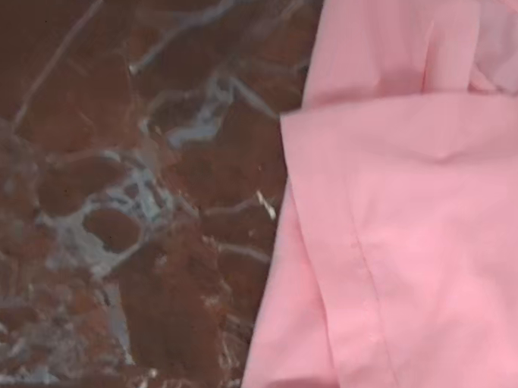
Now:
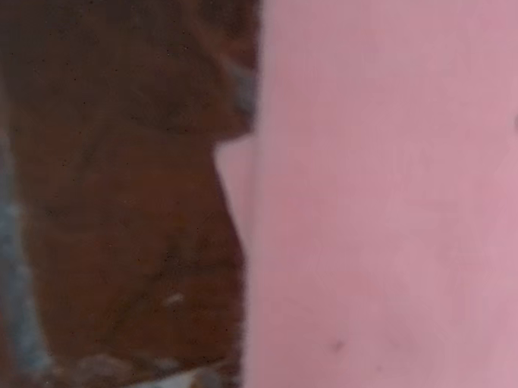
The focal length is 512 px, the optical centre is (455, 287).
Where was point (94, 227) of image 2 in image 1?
out of view
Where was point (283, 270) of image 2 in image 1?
out of view
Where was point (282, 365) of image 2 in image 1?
out of view
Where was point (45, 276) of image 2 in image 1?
out of view
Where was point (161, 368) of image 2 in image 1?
out of view
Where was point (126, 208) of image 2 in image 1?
out of view
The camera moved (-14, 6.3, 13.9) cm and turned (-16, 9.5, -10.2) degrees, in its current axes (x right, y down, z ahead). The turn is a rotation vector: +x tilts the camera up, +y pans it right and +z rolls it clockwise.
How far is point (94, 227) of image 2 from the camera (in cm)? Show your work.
Match in image 1: out of view, so can't triangulate
Estimated depth ~ 6.3 cm
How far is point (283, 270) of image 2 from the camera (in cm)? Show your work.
Match in image 1: out of view, so can't triangulate
Estimated depth ~ 7.4 cm
